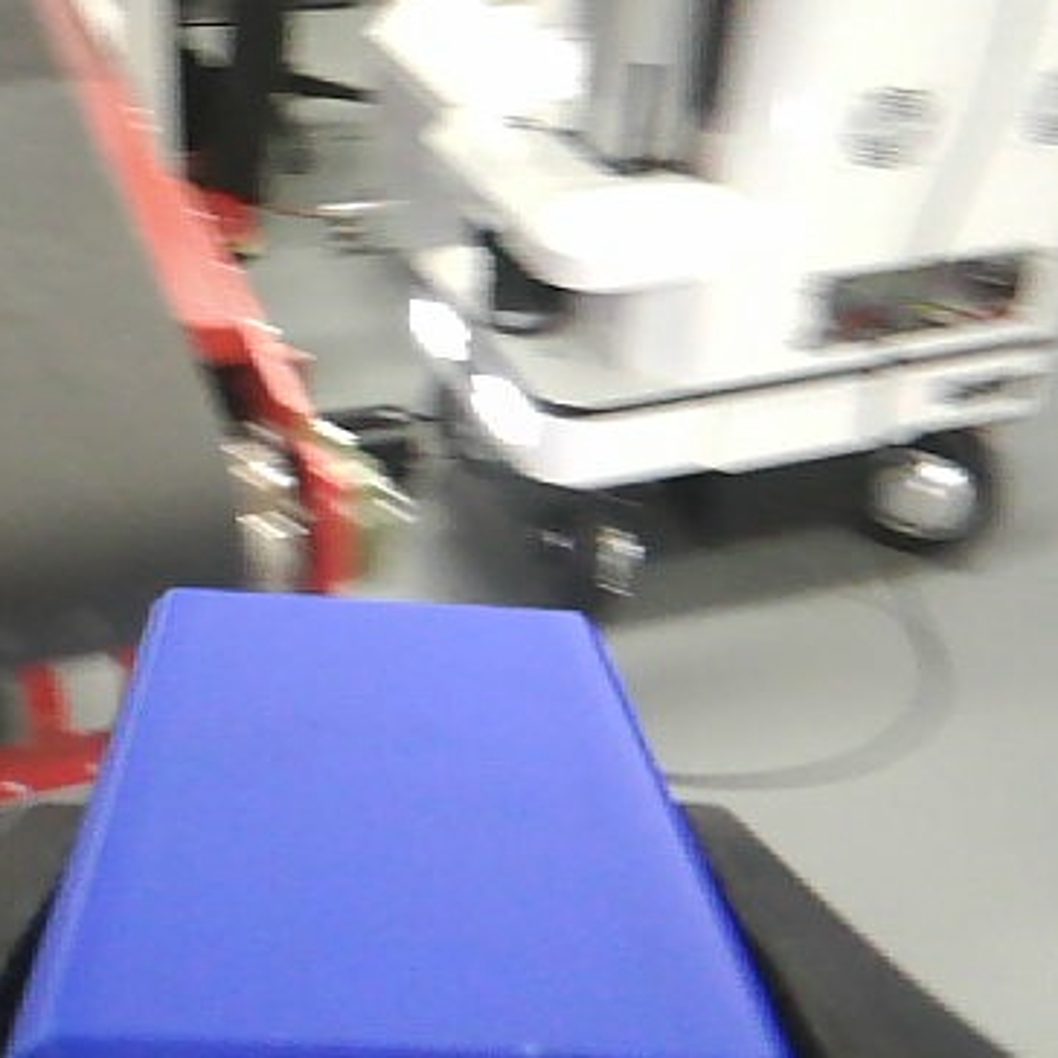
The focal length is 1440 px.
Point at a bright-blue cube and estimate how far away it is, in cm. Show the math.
Position in the image: (396, 1012)
Edge pixels: (45, 944), (739, 944)
Apparent size = 739 − 45 = 694 px
Physical size ≈ 4.4 cm
Depth = focal length × physical size ÷ apparent size = 1440 × 4.4 ÷ 694 = 9.1 cm
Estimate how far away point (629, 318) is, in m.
1.637
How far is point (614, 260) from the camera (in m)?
1.518
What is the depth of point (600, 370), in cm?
168.4
